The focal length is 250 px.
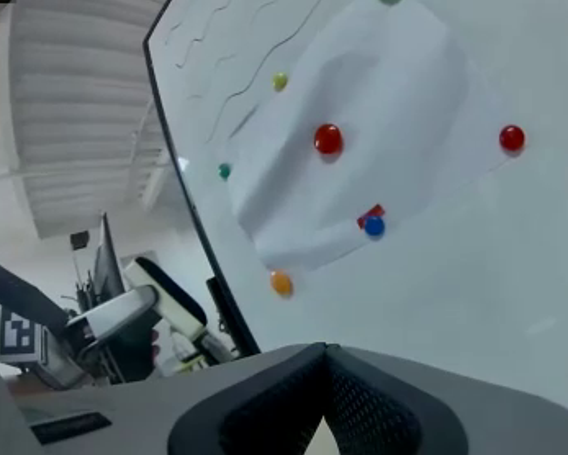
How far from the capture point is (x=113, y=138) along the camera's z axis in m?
2.183

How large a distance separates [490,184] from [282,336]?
0.300 meters

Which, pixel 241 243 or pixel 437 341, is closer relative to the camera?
pixel 437 341

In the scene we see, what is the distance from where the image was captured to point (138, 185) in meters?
3.119

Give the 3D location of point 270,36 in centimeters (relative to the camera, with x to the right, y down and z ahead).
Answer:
(-2.4, -23.1, 25.9)

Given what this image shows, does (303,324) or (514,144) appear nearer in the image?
(514,144)

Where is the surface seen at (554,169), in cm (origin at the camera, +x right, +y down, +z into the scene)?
(19.9, -4.2, 11.6)

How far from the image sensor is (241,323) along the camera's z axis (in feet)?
1.241

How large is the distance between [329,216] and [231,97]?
0.702 ft

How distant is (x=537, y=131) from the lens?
11.9 centimetres

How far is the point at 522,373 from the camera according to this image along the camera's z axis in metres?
0.147

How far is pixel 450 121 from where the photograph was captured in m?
0.161

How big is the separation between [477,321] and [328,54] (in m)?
0.296

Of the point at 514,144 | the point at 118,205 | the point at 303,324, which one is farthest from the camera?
the point at 118,205

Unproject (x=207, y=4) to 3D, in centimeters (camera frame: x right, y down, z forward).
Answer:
(-14.6, -37.1, 33.1)

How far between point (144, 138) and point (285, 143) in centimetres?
273.8

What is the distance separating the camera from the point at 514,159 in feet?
0.443

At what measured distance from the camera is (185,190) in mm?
416

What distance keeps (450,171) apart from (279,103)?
0.196 m

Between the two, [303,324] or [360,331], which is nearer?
[360,331]

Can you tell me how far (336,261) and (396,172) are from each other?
0.109 m

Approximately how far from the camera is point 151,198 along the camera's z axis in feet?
10.826

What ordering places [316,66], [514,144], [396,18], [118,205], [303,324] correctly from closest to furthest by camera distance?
[514,144]
[396,18]
[316,66]
[303,324]
[118,205]
